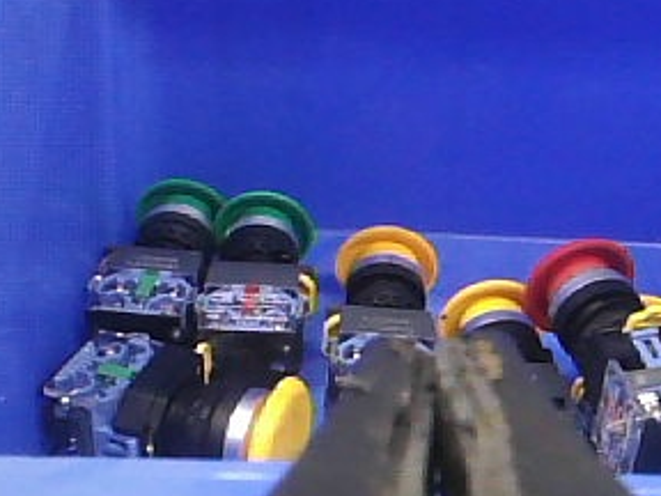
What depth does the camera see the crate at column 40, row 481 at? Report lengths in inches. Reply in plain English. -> The depth of the crate at column 40, row 481 is 5.7 in.
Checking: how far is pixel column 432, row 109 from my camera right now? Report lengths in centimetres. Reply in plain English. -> The estimated depth of pixel column 432, row 109 from the camera is 44.5 cm.
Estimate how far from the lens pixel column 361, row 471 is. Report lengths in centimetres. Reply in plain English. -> Pixel column 361, row 471 appears at a camera distance of 8.6 cm.
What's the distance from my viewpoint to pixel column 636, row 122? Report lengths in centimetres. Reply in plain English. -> Seen from the camera, pixel column 636, row 122 lies at a depth of 44.3 cm.
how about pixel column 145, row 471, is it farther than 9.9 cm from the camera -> yes
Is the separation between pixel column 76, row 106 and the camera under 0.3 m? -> no
